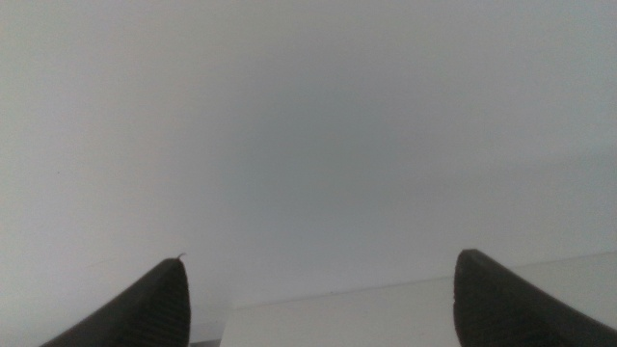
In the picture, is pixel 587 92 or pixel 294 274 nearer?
pixel 587 92

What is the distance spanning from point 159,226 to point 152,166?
9.9 cm

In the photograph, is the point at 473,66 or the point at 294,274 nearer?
the point at 473,66

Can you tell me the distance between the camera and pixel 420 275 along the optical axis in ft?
2.313

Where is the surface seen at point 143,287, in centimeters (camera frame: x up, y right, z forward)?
(-2.5, -3.8, 9.7)

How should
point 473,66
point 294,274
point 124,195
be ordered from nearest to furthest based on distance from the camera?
point 473,66
point 124,195
point 294,274

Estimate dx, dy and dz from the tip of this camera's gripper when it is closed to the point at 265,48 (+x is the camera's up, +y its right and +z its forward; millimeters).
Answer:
(193, -65, 445)

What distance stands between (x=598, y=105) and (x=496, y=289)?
62.2cm

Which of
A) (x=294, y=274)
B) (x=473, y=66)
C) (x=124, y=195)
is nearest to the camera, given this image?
(x=473, y=66)

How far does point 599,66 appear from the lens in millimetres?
576

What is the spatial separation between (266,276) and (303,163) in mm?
203

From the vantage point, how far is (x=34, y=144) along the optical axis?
0.612m

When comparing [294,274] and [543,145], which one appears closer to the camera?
[543,145]

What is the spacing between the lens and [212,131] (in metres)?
0.606

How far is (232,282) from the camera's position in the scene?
70.5cm

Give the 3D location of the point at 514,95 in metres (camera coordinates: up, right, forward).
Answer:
(0.108, 0.272, 0.593)

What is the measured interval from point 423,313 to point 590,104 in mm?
369

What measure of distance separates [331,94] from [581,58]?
330 mm

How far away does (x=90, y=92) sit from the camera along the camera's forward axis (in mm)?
584

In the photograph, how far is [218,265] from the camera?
2.270 ft

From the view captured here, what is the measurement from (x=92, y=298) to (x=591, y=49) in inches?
32.32

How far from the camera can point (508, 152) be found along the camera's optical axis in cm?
62.4

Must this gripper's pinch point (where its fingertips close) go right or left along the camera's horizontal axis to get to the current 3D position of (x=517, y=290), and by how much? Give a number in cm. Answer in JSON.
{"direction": "right", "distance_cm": 3.9}

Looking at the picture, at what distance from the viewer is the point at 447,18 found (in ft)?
1.816

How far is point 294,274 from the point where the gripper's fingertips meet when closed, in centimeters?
59.6

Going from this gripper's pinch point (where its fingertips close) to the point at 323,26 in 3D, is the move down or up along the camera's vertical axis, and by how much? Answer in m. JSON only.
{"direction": "up", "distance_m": 0.218}

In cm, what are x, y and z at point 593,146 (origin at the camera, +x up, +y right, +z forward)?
(4.1, 39.6, 61.9)
